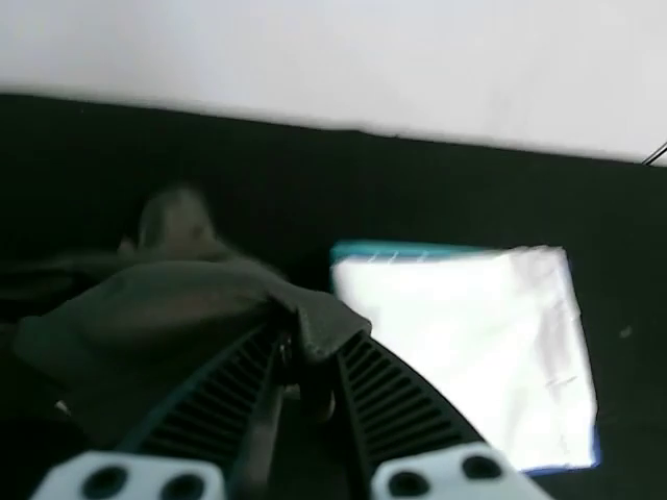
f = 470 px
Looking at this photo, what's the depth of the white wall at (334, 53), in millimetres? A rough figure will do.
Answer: 467mm
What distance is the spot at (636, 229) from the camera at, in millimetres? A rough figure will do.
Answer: 480mm
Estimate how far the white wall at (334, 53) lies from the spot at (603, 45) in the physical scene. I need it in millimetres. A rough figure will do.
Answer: 254mm
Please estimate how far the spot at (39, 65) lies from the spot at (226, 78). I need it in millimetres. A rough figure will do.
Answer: 193mm
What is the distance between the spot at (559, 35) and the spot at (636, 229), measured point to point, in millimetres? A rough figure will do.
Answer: 207mm
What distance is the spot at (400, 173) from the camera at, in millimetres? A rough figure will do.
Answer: 484mm
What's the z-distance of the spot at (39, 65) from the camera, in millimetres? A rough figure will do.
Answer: 489mm
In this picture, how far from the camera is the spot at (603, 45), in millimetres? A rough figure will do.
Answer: 445mm
